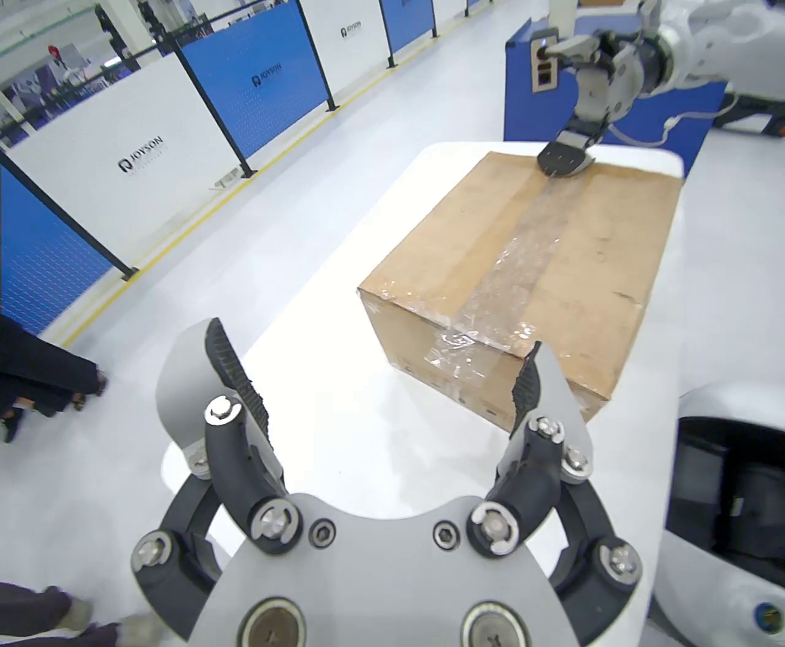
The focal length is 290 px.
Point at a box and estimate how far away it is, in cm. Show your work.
Location: (522, 257)
Opposite edges: (400, 243), (641, 319)
Apparent size = √((641 − 400)² + (319 − 243)²) = 253 px
Real size ≈ 23.1 cm
Depth = focal length × real size / apparent size = 290 × 23.1 / 253 = 26.5 cm
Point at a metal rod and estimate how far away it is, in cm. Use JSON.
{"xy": [173, 41], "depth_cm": 202.9}
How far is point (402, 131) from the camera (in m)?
2.58
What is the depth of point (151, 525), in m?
1.06
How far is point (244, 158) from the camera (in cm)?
275.9
